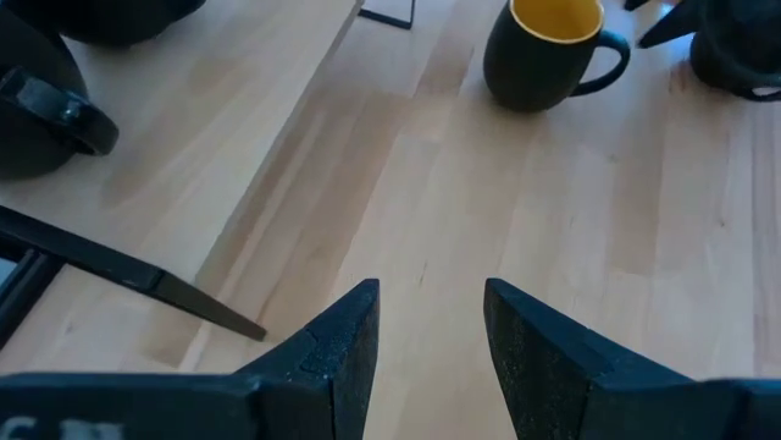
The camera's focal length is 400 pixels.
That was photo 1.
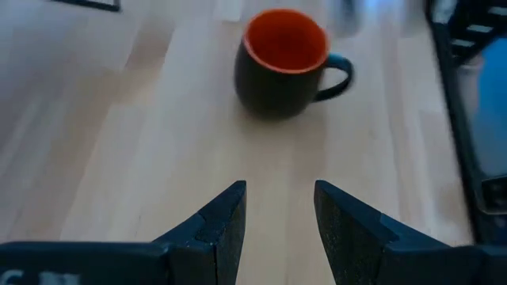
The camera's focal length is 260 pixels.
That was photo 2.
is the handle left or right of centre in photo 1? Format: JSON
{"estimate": "left"}

